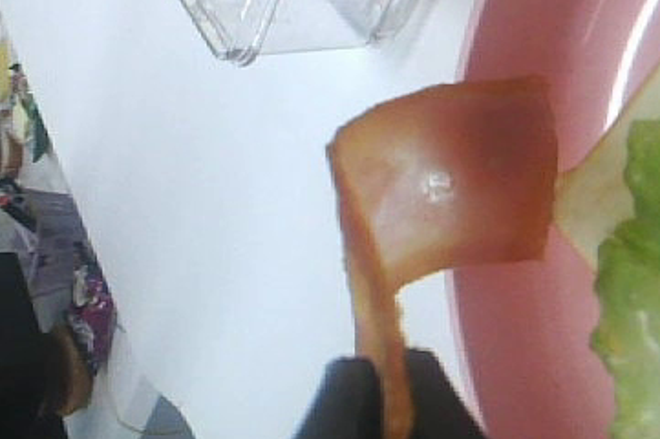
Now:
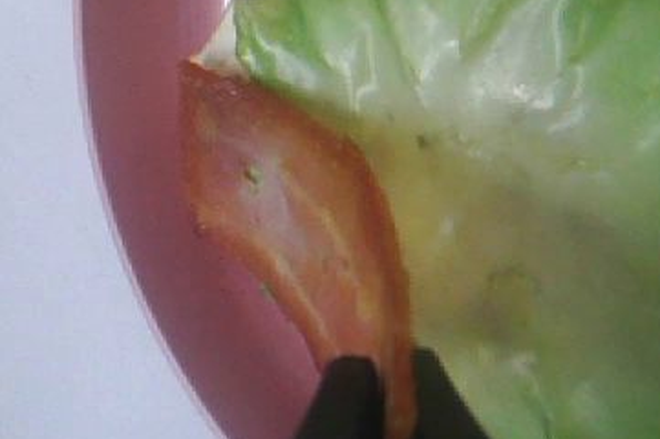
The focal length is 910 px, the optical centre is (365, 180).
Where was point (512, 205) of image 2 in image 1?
out of view
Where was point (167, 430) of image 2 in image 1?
out of view
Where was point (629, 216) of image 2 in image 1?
out of view
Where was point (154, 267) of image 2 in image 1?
[495, 385]
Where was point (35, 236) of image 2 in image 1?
[350, 325]
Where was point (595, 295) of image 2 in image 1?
out of view
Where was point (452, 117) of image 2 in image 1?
out of view
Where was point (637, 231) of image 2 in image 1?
out of view
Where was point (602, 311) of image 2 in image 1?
out of view
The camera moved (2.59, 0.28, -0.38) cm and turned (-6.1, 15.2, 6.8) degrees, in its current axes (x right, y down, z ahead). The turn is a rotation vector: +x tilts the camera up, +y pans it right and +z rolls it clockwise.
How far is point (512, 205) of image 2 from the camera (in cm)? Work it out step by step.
In image 1: out of view, so can't triangulate
Depth by eye ≈ 14.5 cm
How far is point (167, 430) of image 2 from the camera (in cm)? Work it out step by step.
In image 1: out of view, so can't triangulate
Depth by eye ≈ 26.8 cm
